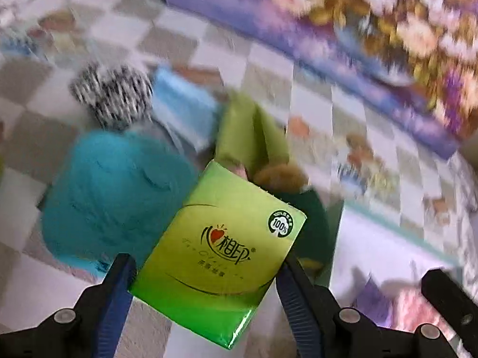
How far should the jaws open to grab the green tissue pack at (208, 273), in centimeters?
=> About 4.6 cm
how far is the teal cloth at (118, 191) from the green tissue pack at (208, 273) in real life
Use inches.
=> About 2.8 in
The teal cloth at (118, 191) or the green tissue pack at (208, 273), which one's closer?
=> The green tissue pack
